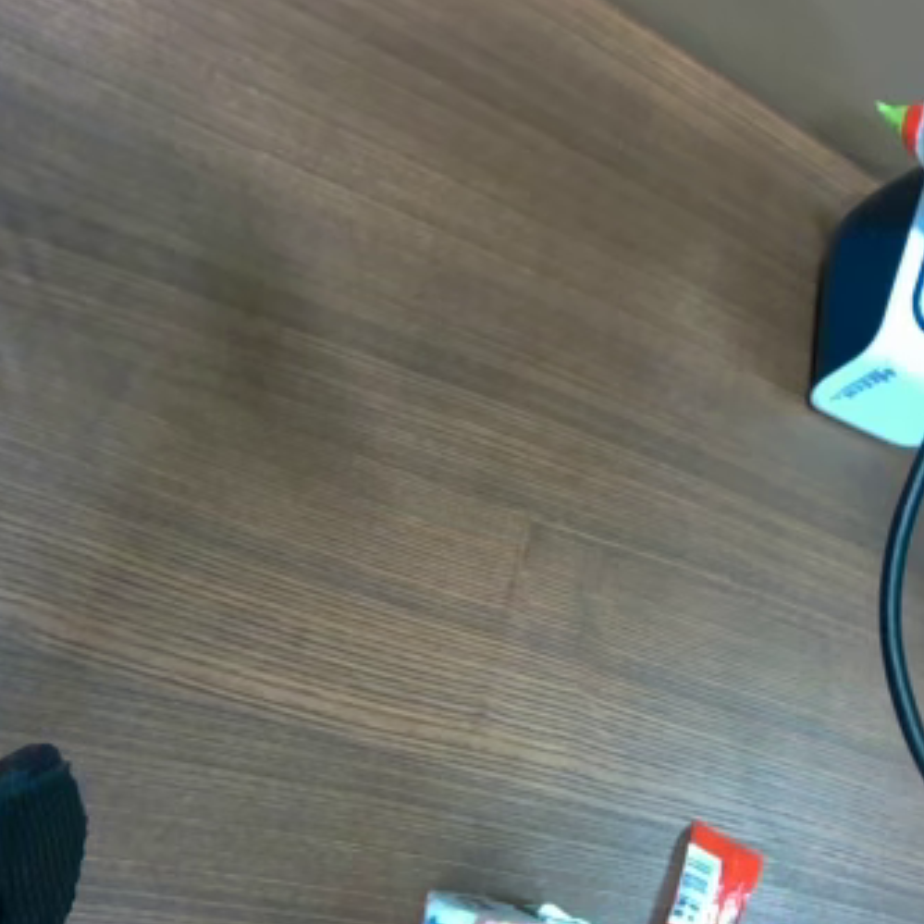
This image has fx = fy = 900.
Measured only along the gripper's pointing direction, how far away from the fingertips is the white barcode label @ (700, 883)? I'd say 0.185 m.
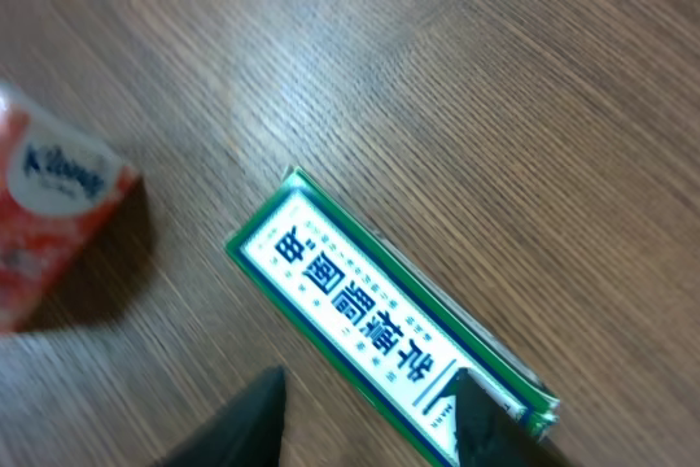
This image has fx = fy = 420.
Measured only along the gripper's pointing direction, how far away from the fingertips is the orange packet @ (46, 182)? I'd say 0.042 m.
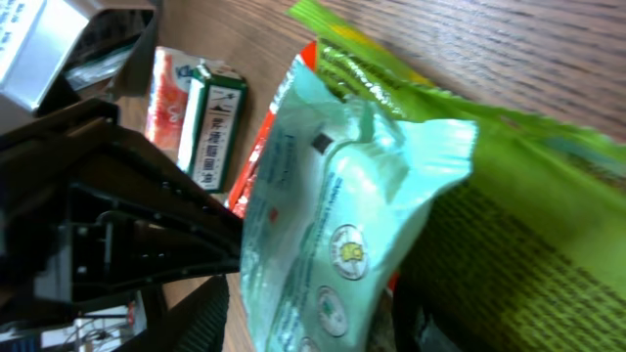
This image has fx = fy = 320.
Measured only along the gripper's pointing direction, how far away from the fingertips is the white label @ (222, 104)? I'd say 0.153 m.
